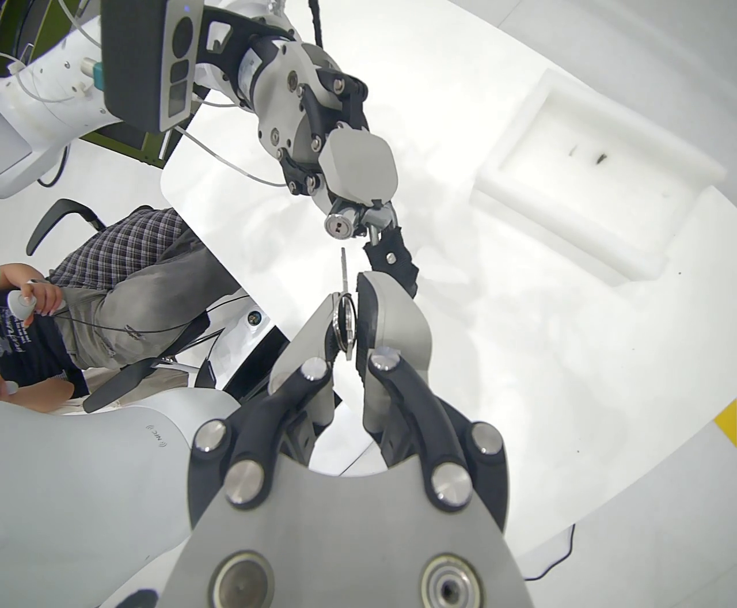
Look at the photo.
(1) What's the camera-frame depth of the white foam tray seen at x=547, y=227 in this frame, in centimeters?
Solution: around 37.5 cm
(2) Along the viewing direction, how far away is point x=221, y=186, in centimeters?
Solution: around 55.0 cm
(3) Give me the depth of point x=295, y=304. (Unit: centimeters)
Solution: around 51.0 cm
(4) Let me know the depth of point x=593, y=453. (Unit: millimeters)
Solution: around 369 mm
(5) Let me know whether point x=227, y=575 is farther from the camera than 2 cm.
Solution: yes
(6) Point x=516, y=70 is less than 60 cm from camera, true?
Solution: yes
